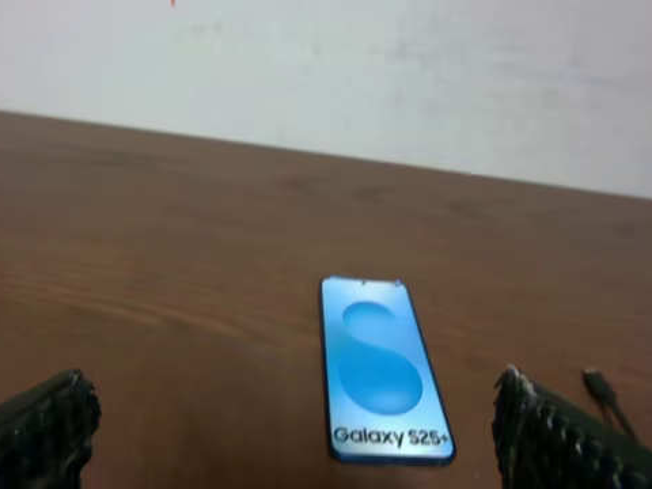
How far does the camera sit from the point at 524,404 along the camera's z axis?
93 mm

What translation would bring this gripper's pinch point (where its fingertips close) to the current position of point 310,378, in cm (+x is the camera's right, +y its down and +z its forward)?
(-0.4, 5.6, 20.0)

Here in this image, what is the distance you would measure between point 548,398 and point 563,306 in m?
0.354

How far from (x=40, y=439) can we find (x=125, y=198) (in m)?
0.409

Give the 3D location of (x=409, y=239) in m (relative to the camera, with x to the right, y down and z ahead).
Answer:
(0.084, -0.005, 0.457)

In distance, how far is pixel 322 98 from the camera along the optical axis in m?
0.568

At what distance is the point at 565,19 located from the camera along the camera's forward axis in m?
0.514

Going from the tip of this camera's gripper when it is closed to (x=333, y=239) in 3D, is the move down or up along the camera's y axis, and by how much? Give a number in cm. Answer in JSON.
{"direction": "up", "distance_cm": 3.8}

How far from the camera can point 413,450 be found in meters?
0.254

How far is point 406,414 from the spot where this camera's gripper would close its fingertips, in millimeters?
199

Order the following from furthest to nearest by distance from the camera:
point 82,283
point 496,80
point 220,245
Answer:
point 496,80
point 220,245
point 82,283

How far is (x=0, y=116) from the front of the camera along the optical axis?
22.64 inches

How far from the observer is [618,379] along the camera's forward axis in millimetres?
335

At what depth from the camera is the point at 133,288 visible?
341mm

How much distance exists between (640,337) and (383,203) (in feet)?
0.881

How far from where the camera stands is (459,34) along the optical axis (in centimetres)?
52.4

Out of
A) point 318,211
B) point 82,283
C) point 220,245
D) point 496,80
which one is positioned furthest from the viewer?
point 496,80

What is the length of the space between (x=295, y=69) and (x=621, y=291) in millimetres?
429

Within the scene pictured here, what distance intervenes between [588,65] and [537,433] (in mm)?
586

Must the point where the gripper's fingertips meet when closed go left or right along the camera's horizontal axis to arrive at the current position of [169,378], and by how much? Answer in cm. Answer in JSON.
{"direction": "left", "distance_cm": 9.5}

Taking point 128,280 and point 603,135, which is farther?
point 603,135

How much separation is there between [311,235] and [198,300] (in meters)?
0.139

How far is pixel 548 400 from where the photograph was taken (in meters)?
0.087

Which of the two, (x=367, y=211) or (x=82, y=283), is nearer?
(x=82, y=283)

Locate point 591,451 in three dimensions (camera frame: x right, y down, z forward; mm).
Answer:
(43, 34, 74)

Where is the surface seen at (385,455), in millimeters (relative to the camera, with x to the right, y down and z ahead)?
(33, 119, 250)
